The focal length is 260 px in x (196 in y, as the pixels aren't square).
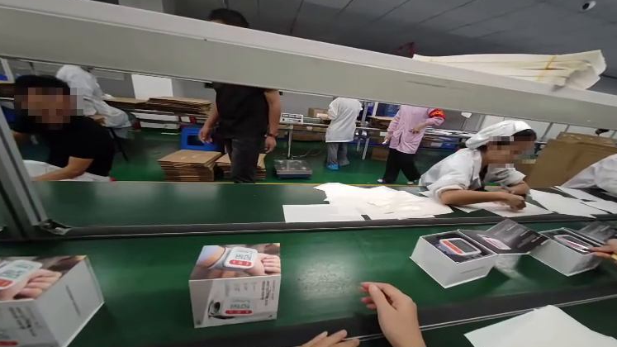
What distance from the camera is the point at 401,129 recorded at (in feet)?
9.55

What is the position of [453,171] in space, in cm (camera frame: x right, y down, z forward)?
(62.4, -1.2, 104.0)

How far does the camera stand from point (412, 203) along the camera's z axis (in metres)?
0.93

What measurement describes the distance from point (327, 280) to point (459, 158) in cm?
92.2

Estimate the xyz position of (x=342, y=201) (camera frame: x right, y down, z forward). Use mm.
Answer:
(126, 133, 910)

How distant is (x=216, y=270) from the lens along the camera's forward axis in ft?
1.27

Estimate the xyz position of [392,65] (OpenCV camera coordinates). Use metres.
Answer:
(0.085, -0.141, 0.250)

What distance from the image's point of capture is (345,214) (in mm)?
803

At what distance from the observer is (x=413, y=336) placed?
34.8 cm

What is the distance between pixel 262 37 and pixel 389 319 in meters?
0.48

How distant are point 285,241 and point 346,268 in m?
0.20

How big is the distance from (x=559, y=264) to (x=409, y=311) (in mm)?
531

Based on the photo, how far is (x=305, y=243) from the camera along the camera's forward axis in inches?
27.21

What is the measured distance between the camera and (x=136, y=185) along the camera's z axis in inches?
76.45

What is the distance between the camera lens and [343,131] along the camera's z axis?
337.3cm

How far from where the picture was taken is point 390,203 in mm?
909
